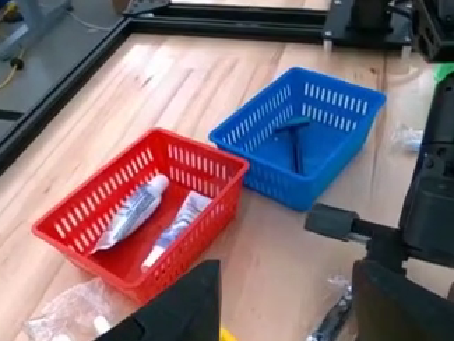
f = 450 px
- With the wrist camera held in place, toward which side should the white cap at pixel column 158, row 182 be moved to centre it horizontally in the image?
A) left B) right
- B
- Is the claw left of the tube at pixel column 140, row 206?
A) No B) Yes
- A
- What lateral direction should the gripper take to retreat from the red basket at pixel column 206, row 171?
A) right B) left
- A
